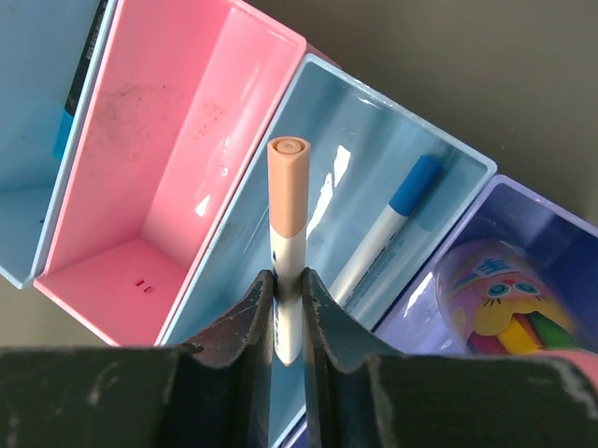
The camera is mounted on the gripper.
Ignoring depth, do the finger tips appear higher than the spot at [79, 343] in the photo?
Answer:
Yes
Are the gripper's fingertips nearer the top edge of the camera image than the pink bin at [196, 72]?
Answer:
No
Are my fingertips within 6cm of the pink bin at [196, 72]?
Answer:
No
